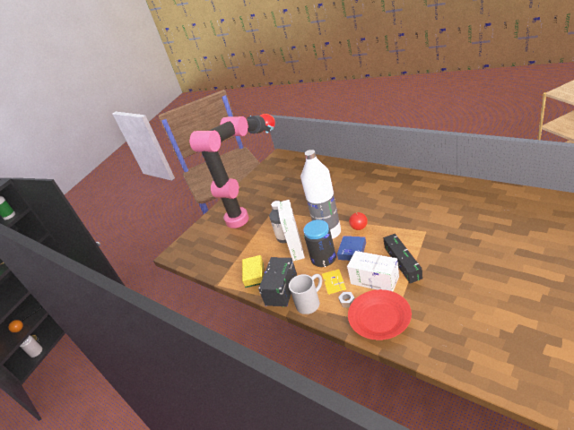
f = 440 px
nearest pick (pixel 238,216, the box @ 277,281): the box @ 277,281
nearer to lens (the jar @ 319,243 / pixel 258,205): the jar @ 319,243
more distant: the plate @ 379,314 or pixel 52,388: pixel 52,388
